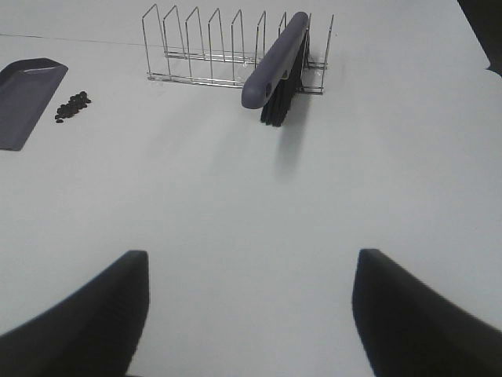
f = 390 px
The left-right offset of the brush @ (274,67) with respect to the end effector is 4 cm right.
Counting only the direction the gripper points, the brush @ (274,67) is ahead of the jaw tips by 37 cm.
